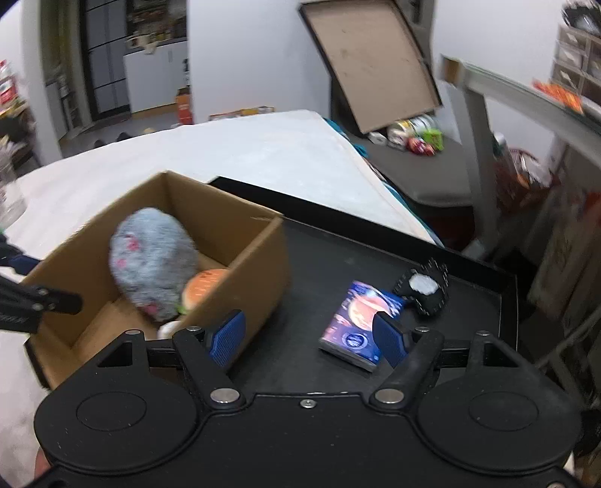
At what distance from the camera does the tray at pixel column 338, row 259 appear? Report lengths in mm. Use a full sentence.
From the lens, the tray at pixel column 338, row 259 is about 311 mm away.

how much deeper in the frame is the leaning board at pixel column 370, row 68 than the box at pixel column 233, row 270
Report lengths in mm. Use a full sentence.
The offset in depth of the leaning board at pixel column 370, row 68 relative to the box at pixel column 233, row 270 is 483 mm.

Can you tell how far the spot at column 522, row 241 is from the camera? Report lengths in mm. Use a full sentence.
The camera is separated from the spot at column 522, row 241 by 620 mm.

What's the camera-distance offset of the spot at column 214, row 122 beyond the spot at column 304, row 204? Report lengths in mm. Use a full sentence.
The spot at column 214, row 122 sits deeper in the scene than the spot at column 304, row 204, by 339 mm.

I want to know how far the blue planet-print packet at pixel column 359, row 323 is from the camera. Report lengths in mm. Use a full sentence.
From the viewpoint of this photo, the blue planet-print packet at pixel column 359, row 323 is 228 mm away.

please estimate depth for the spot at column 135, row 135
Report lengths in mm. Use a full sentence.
The spot at column 135, row 135 has a depth from the camera of 1844 mm.

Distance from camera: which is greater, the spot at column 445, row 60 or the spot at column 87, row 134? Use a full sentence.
For the spot at column 445, row 60 versus the spot at column 87, row 134, the deeper object is the spot at column 87, row 134.

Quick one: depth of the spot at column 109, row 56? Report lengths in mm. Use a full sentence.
In this image, the depth of the spot at column 109, row 56 is roughly 1934 mm.

